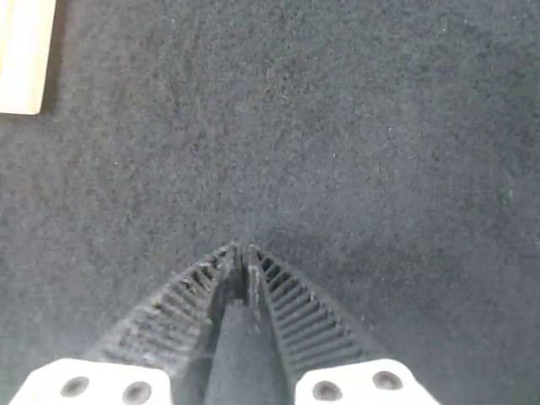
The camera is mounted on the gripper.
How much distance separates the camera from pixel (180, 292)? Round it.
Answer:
About 10 centimeters from the camera.
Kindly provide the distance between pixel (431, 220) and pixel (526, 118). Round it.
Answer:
approx 5 centimeters
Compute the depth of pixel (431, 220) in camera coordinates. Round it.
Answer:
Looks like 14 centimeters.
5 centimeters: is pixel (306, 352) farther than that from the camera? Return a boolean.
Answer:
True
